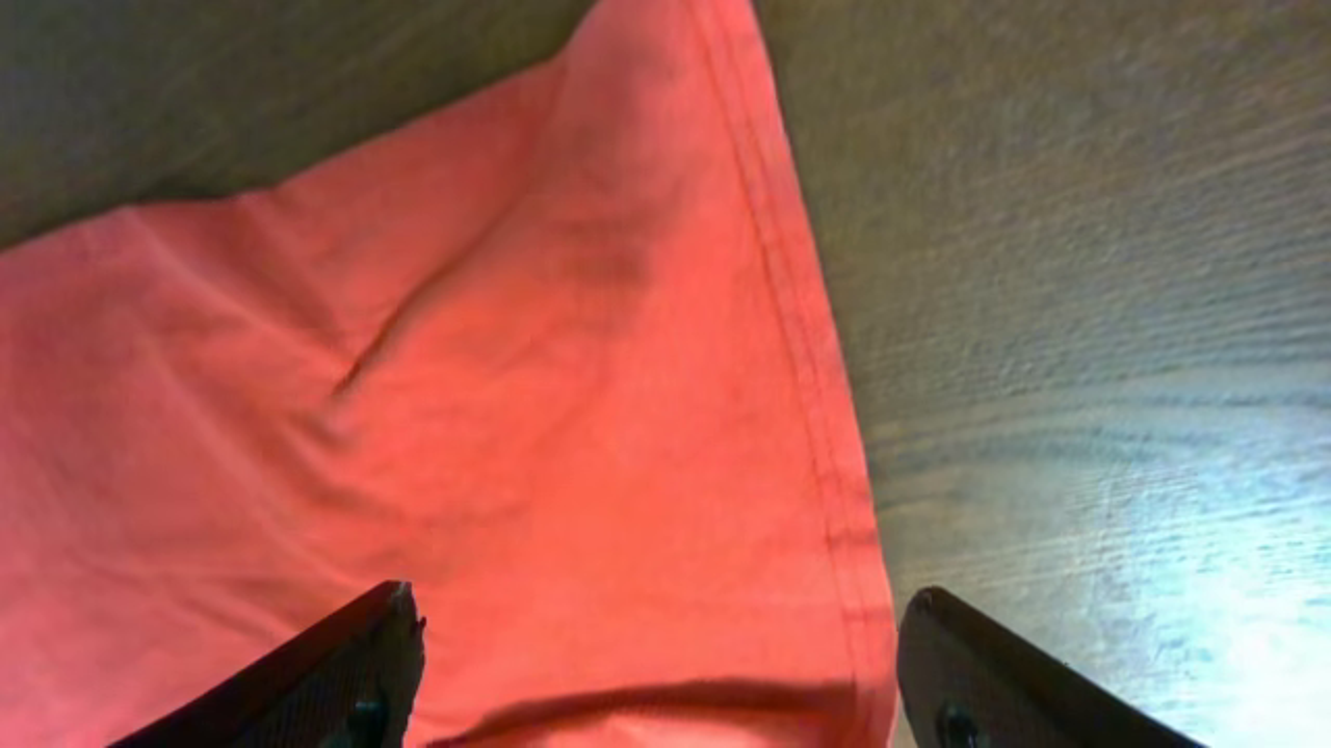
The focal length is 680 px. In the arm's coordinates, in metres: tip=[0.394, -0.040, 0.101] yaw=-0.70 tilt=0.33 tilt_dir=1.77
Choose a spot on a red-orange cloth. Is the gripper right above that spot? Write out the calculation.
Red-orange cloth: at (446, 366)
Going straight down, the gripper lands at: (758, 411)
Gap right in the picture ~ -0.104 m
Gap up in the picture ~ 0.007 m
Picture right, in the arm's axes = (cos(yaw), sin(yaw)) = (cos(-0.70), sin(-0.70)) = (0.765, -0.644)
Picture up, in the arm's axes = (-sin(yaw), cos(yaw)) = (0.644, 0.765)
Move = gap right * picture right + gap up * picture up = -0.104 * (0.765, -0.644) + 0.007 * (0.644, 0.765) = (-0.075, 0.072) m
Target = tip + move = (0.394, -0.040) + (-0.075, 0.072) = (0.319, 0.032) m
Distance to move = sqrt((-0.075)**2 + 0.072**2) = 0.104 m
Lined up (within 0.02 m)? 0.104 >= 0.02, so no
